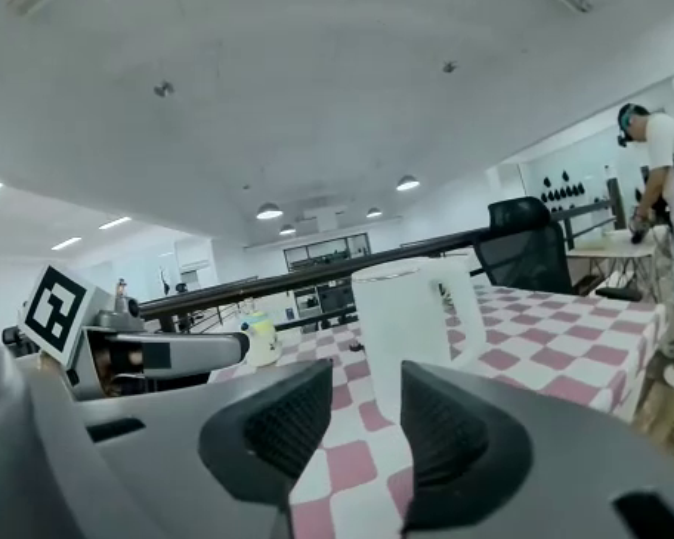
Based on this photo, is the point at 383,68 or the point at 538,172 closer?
the point at 383,68

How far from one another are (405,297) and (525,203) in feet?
3.537

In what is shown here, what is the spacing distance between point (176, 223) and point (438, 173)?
5678mm

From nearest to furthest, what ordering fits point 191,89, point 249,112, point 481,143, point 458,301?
point 458,301, point 191,89, point 249,112, point 481,143

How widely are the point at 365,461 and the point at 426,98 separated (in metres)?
4.531

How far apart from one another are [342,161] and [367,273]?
204.13 inches

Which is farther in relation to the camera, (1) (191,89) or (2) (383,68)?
(2) (383,68)

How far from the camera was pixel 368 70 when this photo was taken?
2406mm

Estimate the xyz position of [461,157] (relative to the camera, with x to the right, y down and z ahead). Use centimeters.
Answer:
(256.0, -233.3, 387.4)

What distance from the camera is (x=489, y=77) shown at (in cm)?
241.9

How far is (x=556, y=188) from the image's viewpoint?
10.744ft

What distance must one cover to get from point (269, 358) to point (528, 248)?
48.30 inches

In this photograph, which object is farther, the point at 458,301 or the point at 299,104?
the point at 299,104

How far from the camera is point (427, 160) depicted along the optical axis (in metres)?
4.966

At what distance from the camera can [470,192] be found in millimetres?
4276

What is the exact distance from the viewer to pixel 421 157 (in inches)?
199.45

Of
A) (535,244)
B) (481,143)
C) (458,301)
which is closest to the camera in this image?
(458,301)

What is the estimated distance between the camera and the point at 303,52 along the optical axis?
77.57 inches

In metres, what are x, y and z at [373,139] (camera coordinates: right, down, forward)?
(0.713, -2.707, 4.169)

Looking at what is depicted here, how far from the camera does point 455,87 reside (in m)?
2.784

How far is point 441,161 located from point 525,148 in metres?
2.203

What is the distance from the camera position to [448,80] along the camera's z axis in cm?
261.4

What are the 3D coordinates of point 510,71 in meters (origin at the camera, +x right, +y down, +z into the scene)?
(2.548, -2.991, 2.032)
